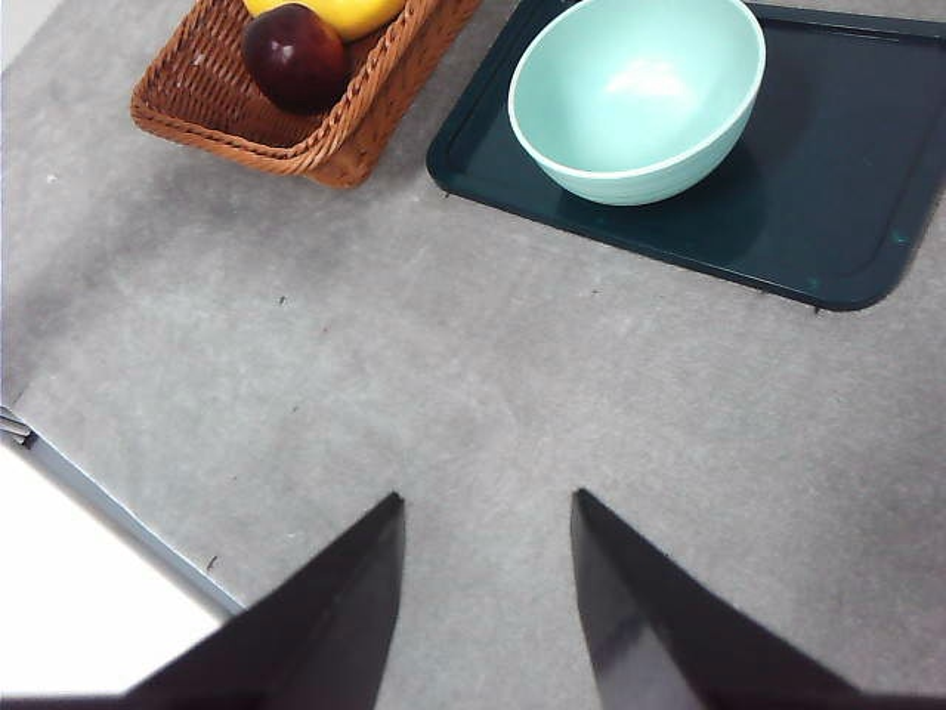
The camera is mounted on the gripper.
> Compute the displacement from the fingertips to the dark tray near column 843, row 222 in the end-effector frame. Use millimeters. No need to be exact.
right 166 millimeters; up 16 millimeters; forward 207 millimeters
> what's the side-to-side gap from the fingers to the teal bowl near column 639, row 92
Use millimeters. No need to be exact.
right 85 millimeters
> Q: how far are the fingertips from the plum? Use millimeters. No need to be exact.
380 millimeters
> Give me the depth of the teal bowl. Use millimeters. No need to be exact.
370 millimeters
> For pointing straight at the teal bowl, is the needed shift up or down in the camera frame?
up
